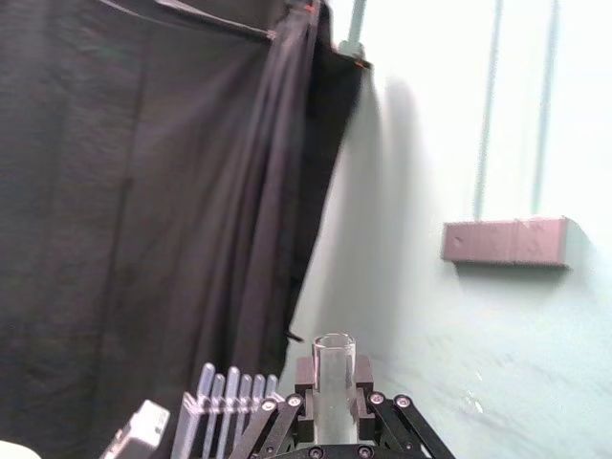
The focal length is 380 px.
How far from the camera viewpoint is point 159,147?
0.996 m

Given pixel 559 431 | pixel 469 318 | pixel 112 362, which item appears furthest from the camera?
pixel 112 362

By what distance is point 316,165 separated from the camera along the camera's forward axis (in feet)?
3.392

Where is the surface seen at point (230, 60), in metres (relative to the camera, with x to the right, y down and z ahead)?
(-0.229, -0.508, 1.087)

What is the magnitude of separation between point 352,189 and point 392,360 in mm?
470

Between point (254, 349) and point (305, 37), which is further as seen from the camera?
point (305, 37)

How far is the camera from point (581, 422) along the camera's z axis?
508 mm

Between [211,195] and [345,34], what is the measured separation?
1.850 ft

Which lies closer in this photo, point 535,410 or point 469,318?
point 535,410

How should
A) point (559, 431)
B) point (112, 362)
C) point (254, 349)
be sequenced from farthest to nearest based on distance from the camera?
point (112, 362), point (254, 349), point (559, 431)

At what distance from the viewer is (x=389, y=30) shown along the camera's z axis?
1.011 m

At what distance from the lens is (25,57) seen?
35.50 inches

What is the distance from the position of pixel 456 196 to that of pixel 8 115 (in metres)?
1.034

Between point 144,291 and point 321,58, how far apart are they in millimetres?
771

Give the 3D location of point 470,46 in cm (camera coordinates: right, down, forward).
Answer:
(32.8, -38.6, 76.1)

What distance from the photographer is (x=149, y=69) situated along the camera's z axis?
1.009 meters

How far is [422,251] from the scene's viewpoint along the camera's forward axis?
2.647 feet

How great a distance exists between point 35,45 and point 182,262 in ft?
2.083

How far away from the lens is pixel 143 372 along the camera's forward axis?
37.49 inches

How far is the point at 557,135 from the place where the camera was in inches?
23.03

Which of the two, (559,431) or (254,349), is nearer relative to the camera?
(559,431)

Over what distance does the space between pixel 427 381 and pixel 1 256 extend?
993 mm

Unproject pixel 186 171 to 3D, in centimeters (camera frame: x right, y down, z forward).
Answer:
(-33.5, -17.4, 102.5)
